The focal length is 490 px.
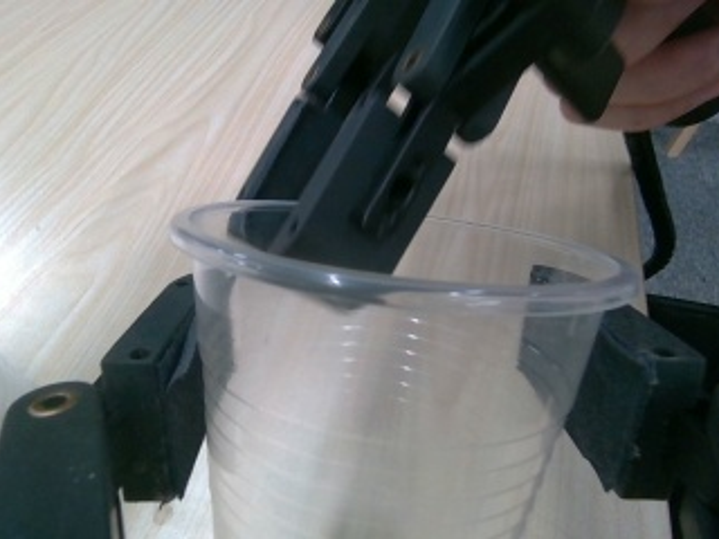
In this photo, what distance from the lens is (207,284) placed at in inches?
2.67

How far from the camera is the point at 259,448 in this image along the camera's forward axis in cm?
6.9

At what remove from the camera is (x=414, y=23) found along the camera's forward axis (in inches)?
5.22

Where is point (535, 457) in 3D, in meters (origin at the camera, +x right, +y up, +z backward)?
(0.025, -0.027, -0.072)

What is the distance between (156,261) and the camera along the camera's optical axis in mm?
221

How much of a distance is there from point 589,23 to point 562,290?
50 mm

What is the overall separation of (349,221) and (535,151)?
0.211 metres

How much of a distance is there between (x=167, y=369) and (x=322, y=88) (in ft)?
0.295

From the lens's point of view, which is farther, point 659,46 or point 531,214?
point 531,214

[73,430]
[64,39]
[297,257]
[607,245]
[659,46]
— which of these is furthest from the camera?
[64,39]

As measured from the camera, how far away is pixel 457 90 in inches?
3.55

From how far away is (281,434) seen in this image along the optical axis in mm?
67

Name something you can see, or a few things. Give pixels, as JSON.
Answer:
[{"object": "clear cup", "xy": [394, 382]}]

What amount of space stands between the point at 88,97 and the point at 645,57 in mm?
317

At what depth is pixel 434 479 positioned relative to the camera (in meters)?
0.066

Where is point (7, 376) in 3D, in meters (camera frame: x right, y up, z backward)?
(-0.120, -0.036, -0.158)

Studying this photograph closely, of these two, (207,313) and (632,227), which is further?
(632,227)

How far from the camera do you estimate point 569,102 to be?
111 millimetres
